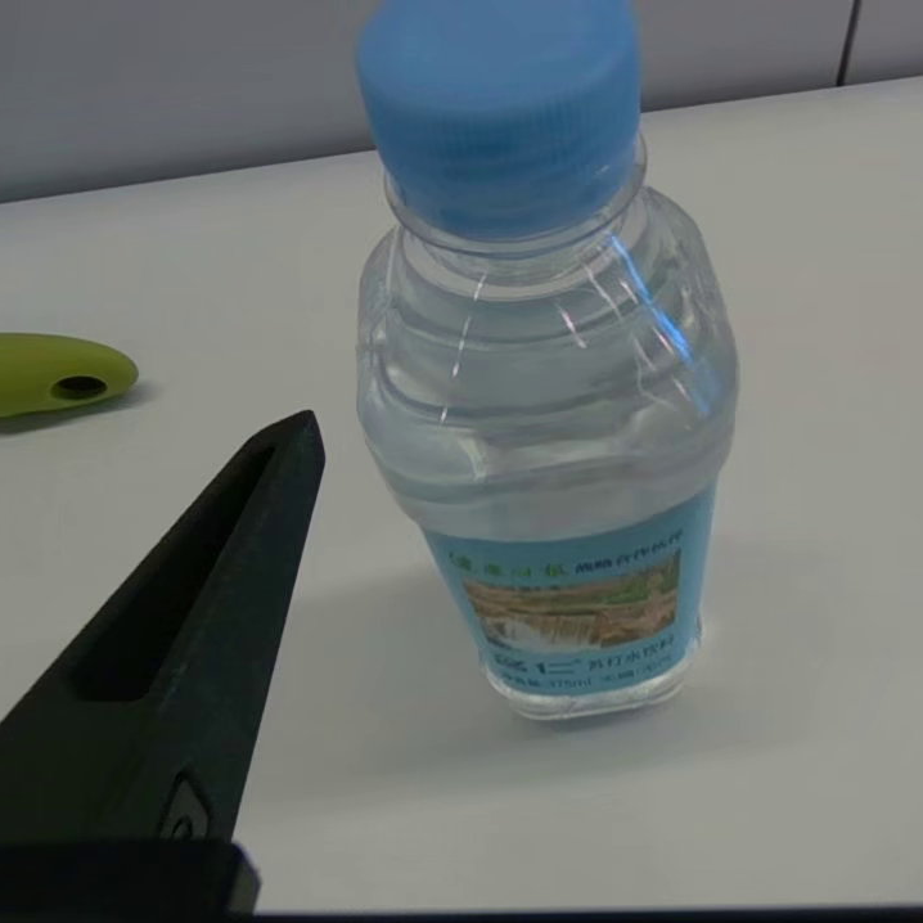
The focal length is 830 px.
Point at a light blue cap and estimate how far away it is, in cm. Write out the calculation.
Position in the image: (499, 79)
Edges: (369, 120), (638, 120)
Apparent size = 638 - 369 = 269 px
True size ≈ 3.0 cm
Distance = focal length × true size / apparent size = 830 × 3.0 / 269 = 9.3 cm
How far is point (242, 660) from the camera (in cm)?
9.0
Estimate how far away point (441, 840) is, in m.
0.208
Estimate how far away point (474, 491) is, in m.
0.123
